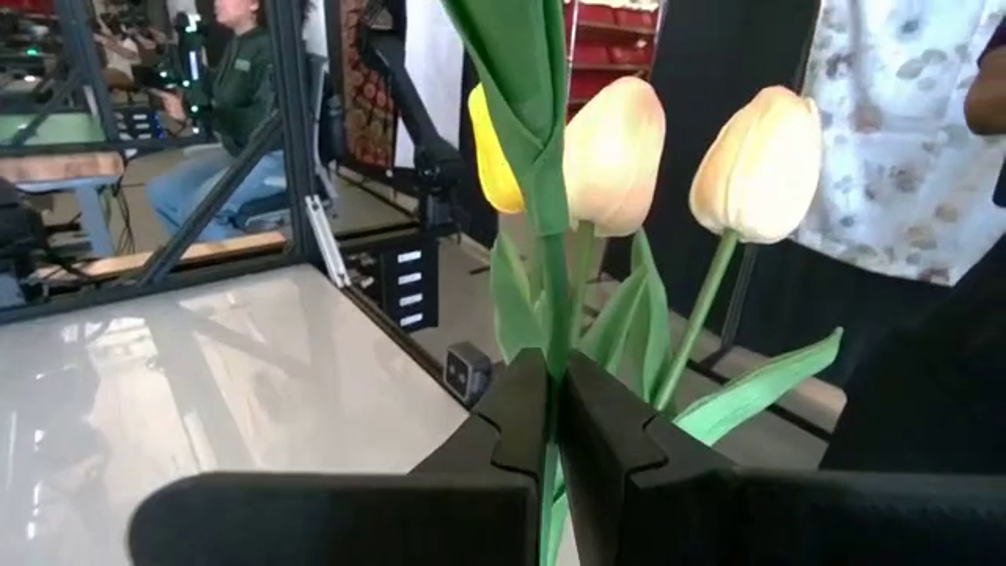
Q: Pick the farther one: the pale cream-yellow artificial tulip near (616, 128) or the green stem near (728, 241). Answer in JSON.
A: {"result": "green stem"}
Q: What's the distance to the long leaf near (714, 415) from the camera position (inches)? A rough figure will do. Answer in JSON.
A: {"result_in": 6}
Q: Please determine how far apart the long leaf near (714, 415) and the yellow tulip near (760, 170) are. Report lengths in inches. A rough figure will do. Answer in JSON.
A: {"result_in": 3}
